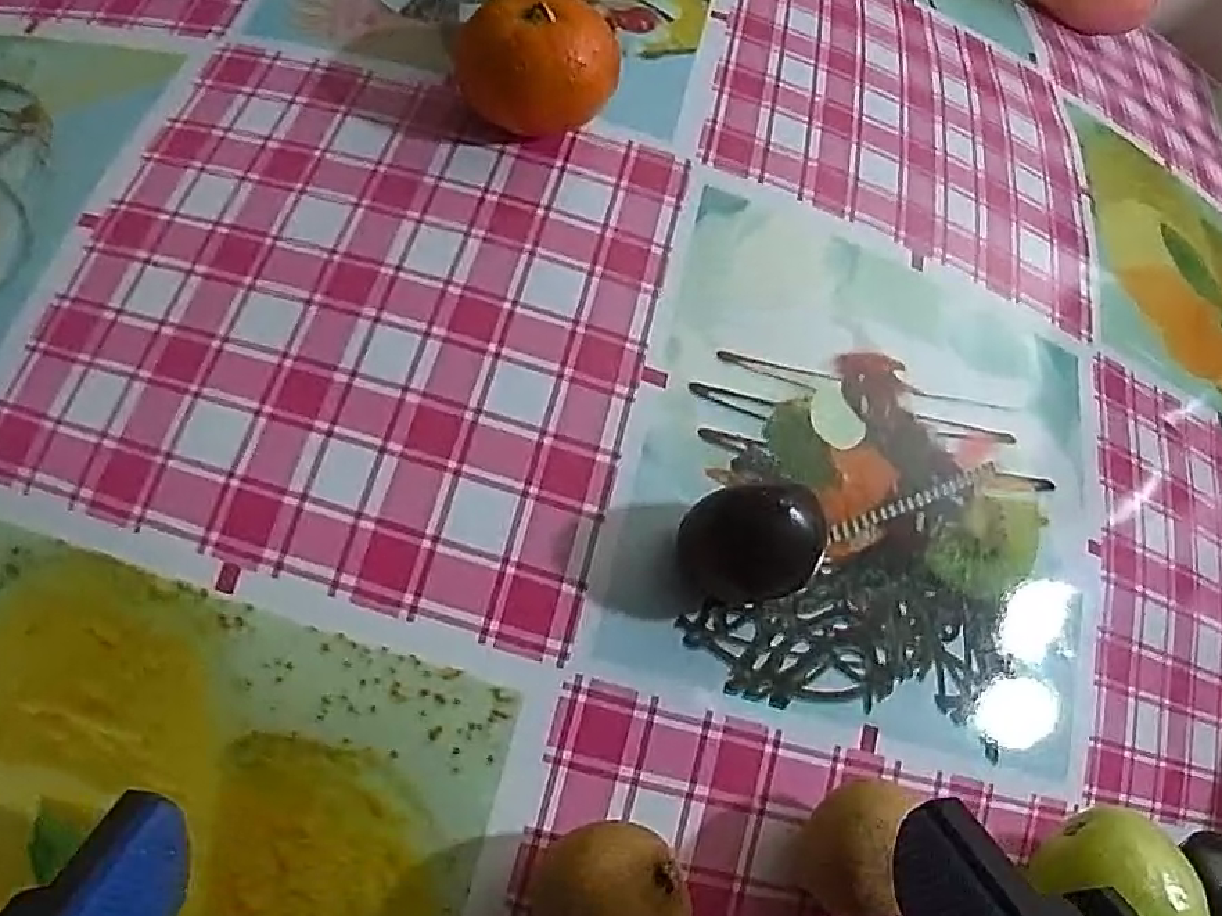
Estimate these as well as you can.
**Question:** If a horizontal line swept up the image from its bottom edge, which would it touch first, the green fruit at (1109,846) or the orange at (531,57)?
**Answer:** The green fruit

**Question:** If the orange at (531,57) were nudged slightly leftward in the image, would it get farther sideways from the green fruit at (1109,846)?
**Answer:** Yes

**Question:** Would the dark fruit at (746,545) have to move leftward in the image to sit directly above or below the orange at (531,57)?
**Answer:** Yes

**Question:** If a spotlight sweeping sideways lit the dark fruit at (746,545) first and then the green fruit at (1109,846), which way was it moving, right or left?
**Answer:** Right

